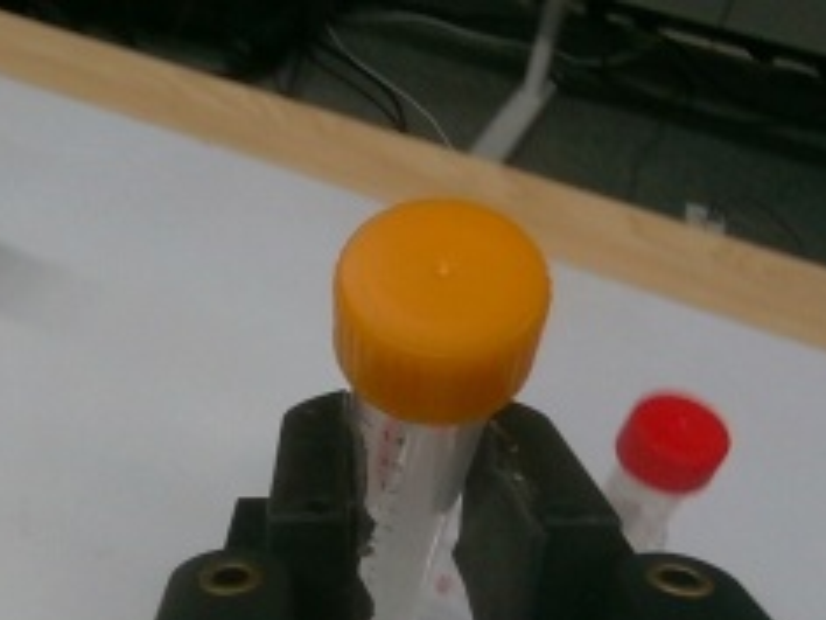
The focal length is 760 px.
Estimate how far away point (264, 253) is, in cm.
37.7
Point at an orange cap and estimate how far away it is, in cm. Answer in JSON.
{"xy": [442, 271], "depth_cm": 5.8}
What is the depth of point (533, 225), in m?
0.44
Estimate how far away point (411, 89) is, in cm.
167.7
